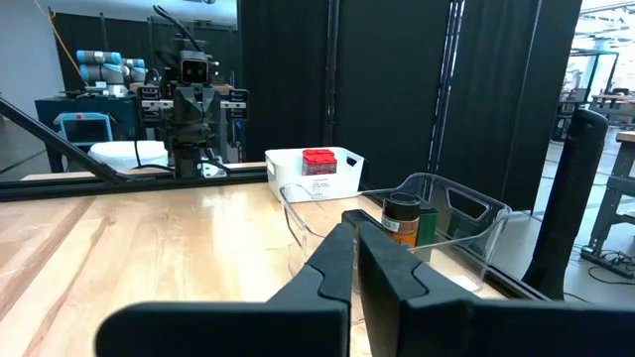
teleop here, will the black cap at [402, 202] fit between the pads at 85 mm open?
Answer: yep
